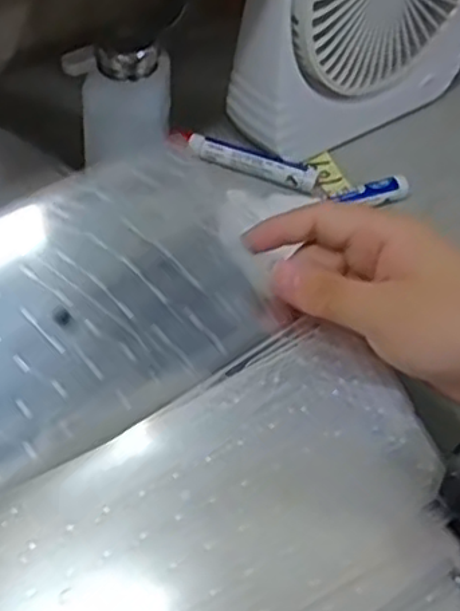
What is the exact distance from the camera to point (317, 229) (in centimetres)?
38.5

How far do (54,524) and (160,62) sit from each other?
1.053 ft

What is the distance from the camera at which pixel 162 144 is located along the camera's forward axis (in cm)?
51.6

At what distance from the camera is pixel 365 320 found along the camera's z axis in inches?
14.08

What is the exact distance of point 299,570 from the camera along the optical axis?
33.5cm

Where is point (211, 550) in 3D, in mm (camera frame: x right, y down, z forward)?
(-9, 112, 334)

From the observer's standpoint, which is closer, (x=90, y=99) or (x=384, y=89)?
(x=90, y=99)

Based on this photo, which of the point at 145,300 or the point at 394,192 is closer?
the point at 145,300

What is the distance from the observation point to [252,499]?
1.162 ft

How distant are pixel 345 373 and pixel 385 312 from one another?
2.02 inches

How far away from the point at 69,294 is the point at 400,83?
352mm

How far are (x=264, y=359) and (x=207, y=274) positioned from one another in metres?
0.053

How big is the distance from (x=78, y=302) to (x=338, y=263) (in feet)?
0.437

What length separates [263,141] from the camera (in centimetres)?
56.3

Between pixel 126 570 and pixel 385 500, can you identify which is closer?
pixel 126 570

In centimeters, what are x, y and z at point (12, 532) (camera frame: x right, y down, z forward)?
(-9.8, 10.3, 32.2)

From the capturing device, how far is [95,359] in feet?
1.140

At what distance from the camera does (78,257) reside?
1.181 feet

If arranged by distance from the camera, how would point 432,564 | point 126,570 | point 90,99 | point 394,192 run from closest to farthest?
point 126,570
point 432,564
point 90,99
point 394,192

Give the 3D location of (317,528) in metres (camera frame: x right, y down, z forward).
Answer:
(0.041, 0.106, 0.353)

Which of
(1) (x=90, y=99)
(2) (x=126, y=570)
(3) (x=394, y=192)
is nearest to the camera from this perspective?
(2) (x=126, y=570)

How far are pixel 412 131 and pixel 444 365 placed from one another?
313 millimetres

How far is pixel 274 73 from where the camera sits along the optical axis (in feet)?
1.725
